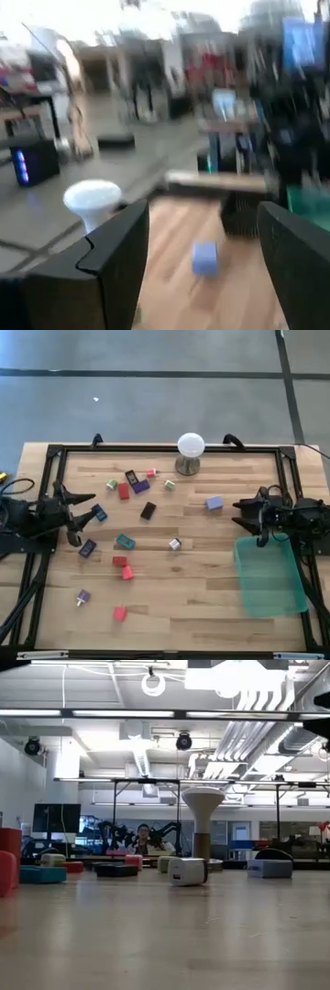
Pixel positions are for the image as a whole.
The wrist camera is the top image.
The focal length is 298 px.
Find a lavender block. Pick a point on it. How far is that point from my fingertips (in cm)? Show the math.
Where the fingertips would meet: at (205, 219), depth ~ 11.0 cm
Lavender block: at (205, 258), depth ~ 51.8 cm
Forward = object depth - fingertip depth = 51.8 - 11.0 = 40.8 cm
Right of the fingertips ~ 3.9 cm
Down from the fingertips ~ 14.1 cm
Distance = sqrt(forward**2 + right**2 + down**2) = sqrt(40.8**2 + 3.9**2 + 14.1**2) = 43.3 cm
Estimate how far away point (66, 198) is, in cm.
44.5
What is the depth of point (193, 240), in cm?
60.5
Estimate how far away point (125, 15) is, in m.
4.04
